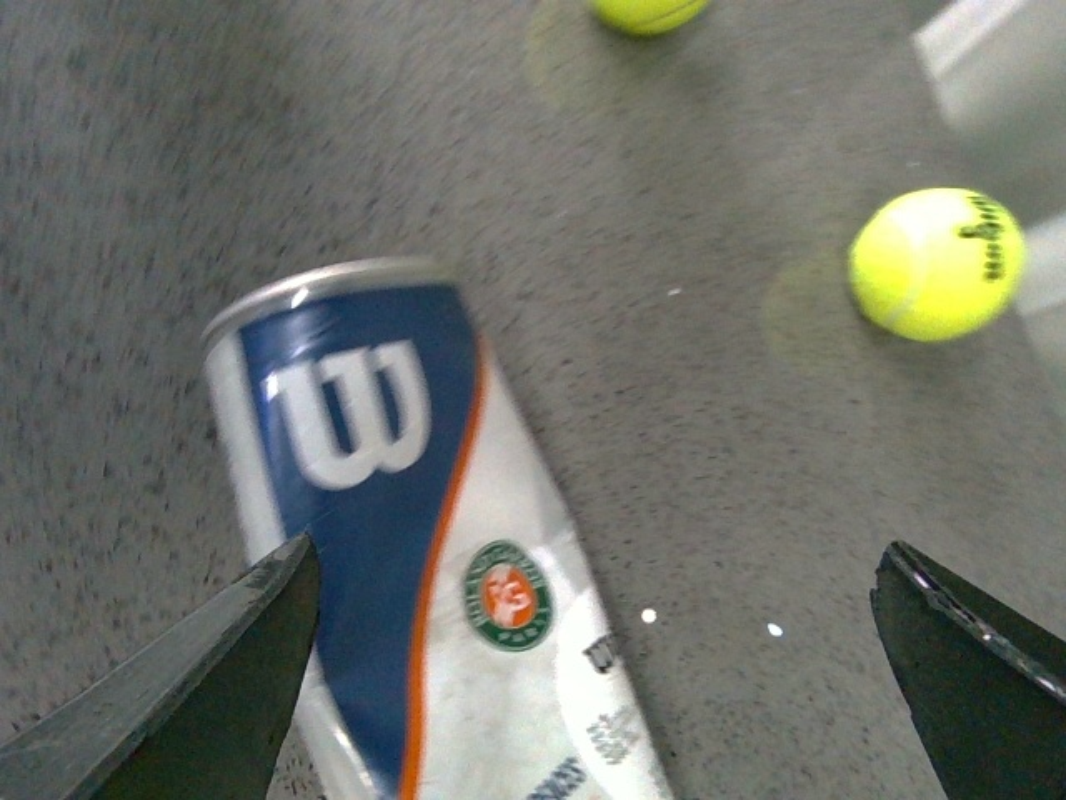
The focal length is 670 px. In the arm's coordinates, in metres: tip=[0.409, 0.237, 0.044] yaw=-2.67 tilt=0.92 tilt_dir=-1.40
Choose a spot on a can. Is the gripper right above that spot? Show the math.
Can: at (468, 675)
Going straight down, the gripper lands at: (453, 589)
Error right in the picture: about 0.007 m
Error up in the picture: about -0.020 m
Picture right, in the arm's axes = (cos(yaw), sin(yaw)) = (cos(-2.67), sin(-2.67)) = (-0.891, -0.454)
Picture up, in the arm's axes = (-sin(yaw), cos(yaw)) = (0.454, -0.891)
Move = error right * picture right + error up * picture up = 0.007 * (-0.891, -0.454) + (-0.020) * (0.454, -0.891) = (-0.015, 0.015) m
Target = tip + move = (0.409, 0.237) + (-0.015, 0.015) = (0.394, 0.252) m
Distance to move = sqrt((-0.015)^2 + 0.015^2) = 0.021 m
Lined up (within 0.02 m)? 0.021 >= 0.02, so no
